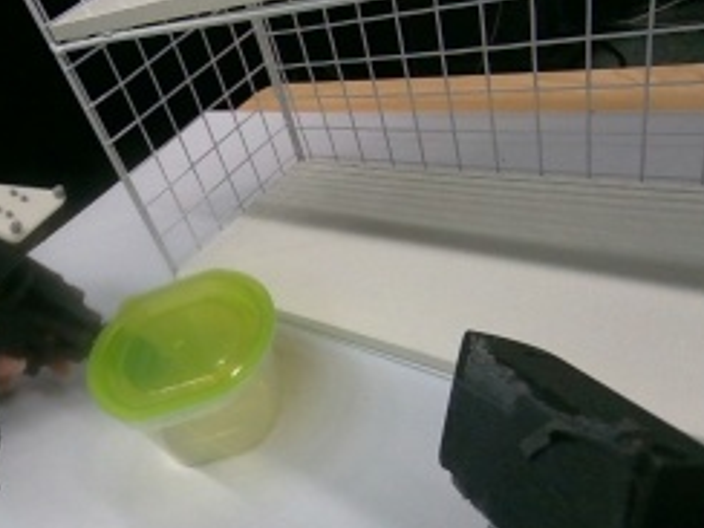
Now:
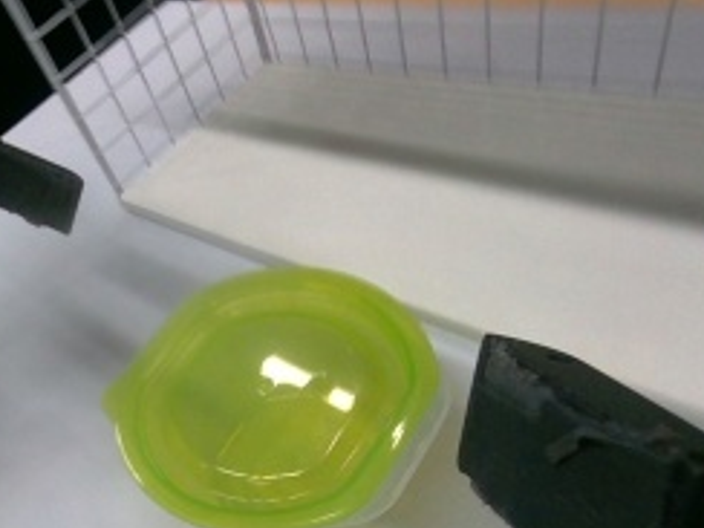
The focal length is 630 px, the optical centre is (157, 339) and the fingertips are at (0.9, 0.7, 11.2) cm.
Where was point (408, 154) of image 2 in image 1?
[431, 235]
